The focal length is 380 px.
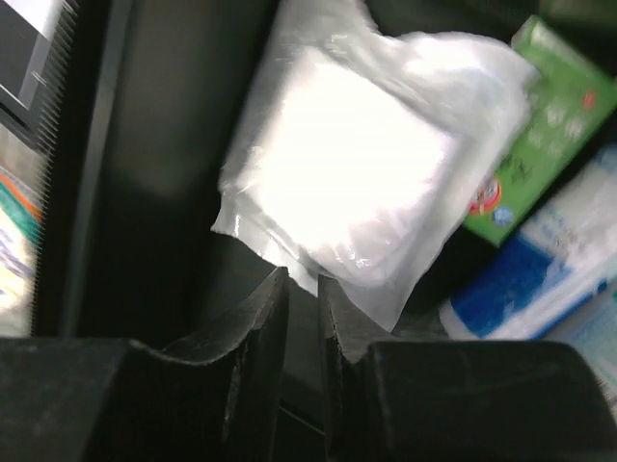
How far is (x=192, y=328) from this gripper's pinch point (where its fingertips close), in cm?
10.0

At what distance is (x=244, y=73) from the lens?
140mm

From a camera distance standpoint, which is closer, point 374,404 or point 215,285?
point 374,404

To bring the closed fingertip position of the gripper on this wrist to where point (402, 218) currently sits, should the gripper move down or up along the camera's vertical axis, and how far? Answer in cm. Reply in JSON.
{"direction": "up", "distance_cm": 2.2}

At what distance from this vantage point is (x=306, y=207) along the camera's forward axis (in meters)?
0.139

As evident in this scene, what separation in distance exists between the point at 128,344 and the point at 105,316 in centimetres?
12.2

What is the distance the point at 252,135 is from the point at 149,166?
4.3 cm

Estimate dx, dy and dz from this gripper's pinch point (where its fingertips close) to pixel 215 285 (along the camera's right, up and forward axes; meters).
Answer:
(-0.047, -0.011, 0.049)

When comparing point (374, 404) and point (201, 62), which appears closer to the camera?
point (374, 404)

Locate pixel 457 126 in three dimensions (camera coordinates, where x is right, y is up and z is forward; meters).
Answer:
(0.043, 0.031, 0.114)

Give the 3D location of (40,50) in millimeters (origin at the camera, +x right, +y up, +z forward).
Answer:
(-117, 76, 159)

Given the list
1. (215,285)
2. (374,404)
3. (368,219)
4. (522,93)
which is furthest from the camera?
(215,285)

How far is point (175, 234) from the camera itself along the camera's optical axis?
158 mm

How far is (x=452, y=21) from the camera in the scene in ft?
0.416

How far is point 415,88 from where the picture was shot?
11.7cm

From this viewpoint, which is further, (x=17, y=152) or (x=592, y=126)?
(x=17, y=152)

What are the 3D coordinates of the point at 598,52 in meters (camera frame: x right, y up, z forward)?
(0.081, 0.051, 0.108)

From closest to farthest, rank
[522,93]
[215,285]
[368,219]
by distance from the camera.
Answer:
1. [522,93]
2. [368,219]
3. [215,285]

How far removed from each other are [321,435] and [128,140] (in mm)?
184

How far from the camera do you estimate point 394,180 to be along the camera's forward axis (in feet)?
0.406

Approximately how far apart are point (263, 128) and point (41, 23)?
105 millimetres

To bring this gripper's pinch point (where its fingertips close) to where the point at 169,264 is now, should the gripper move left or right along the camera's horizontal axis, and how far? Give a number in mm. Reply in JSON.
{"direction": "left", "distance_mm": 60}

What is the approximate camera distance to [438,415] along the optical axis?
0.030 metres

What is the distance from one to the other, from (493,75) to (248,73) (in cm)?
8.5

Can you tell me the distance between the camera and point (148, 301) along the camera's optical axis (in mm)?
167

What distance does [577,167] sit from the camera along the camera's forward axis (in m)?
0.119

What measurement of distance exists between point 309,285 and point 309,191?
0.128 ft
